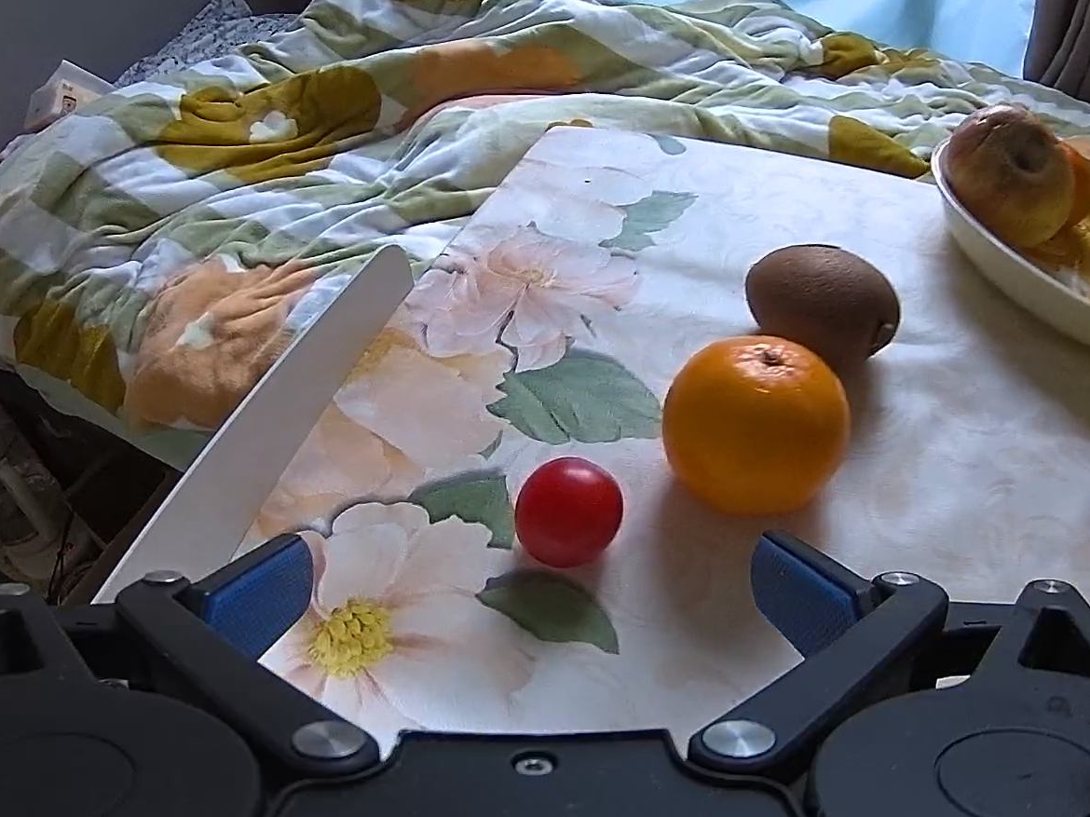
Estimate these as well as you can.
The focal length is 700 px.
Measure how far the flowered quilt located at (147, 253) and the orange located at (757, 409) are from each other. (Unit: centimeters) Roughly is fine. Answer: 75 cm.
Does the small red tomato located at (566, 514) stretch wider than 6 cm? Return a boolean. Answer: False
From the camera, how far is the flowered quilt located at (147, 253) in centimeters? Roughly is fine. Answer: 71 cm.
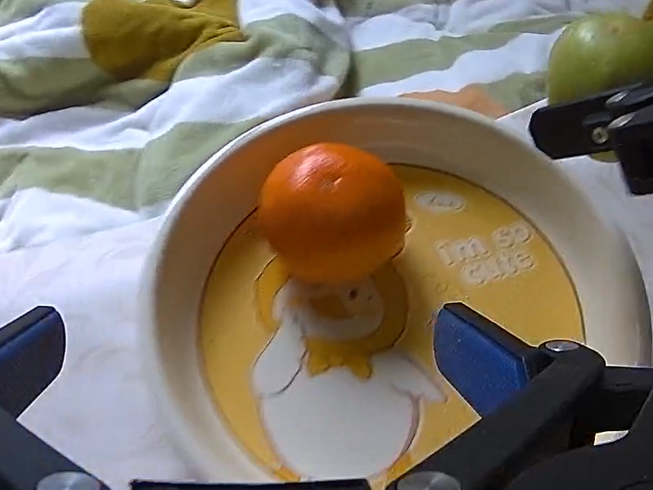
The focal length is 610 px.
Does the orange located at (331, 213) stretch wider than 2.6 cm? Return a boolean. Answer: True
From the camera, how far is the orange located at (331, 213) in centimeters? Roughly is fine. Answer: 22 cm.
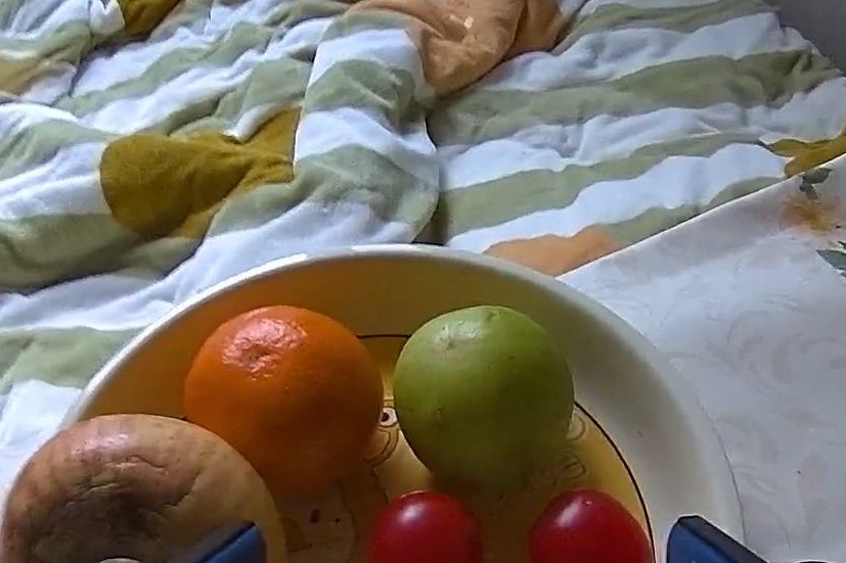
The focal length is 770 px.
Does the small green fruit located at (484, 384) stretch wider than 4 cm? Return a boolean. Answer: True
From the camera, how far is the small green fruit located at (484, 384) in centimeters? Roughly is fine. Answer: 20 cm.
